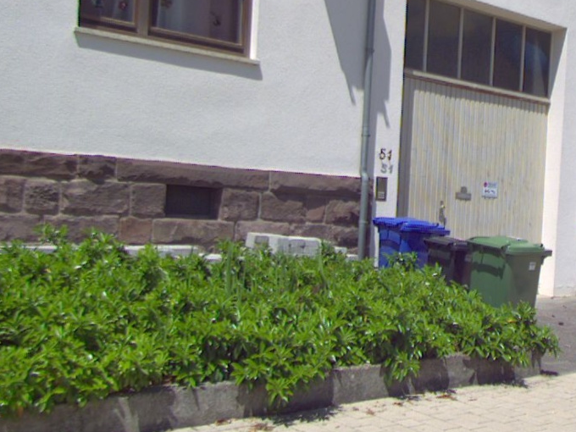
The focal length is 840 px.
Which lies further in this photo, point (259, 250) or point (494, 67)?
point (494, 67)

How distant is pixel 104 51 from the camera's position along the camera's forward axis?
7882 mm

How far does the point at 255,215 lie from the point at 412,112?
8.82ft

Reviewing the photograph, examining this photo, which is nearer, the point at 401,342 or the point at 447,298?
the point at 401,342

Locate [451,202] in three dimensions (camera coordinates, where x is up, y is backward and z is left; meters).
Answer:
(0.16, -10.68, -2.12)

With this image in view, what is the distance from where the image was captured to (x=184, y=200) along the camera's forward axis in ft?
27.9

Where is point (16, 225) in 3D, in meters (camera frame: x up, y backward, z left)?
(-0.08, -7.48, 2.23)

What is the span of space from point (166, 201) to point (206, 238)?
0.54 metres

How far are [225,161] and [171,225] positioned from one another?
866 millimetres

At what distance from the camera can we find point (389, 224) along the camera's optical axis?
28.9 ft

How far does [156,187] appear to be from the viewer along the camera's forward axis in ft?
26.6

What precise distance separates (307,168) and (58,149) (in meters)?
2.61

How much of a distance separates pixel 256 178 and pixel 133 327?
3.32m

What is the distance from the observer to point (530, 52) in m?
11.7

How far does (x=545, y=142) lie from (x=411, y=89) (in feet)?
8.34

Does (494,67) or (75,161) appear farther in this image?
(494,67)

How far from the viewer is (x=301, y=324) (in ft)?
19.2

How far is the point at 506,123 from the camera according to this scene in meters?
11.2

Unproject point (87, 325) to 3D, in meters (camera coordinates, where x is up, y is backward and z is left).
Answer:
(-0.61, -5.10, 1.14)

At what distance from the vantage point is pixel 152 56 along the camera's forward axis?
8.12 metres

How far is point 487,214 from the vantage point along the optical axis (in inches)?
435

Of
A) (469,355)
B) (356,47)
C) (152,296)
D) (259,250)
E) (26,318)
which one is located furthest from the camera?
(356,47)

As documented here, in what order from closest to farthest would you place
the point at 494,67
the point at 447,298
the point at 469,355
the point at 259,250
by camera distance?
the point at 469,355
the point at 447,298
the point at 259,250
the point at 494,67
